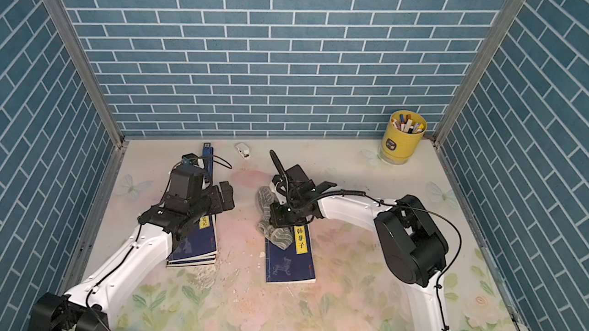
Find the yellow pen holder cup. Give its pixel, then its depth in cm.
(402, 141), 108.7 cm
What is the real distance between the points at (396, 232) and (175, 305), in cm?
59.1
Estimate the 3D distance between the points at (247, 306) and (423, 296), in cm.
44.1
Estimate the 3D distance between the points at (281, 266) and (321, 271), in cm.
11.0
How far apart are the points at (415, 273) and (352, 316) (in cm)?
35.8
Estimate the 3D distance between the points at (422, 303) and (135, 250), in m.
0.498
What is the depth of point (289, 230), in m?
0.967
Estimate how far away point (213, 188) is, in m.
0.764
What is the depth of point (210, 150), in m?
1.176
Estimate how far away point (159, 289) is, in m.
0.882
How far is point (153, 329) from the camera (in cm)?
82.0
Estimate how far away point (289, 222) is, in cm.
89.6
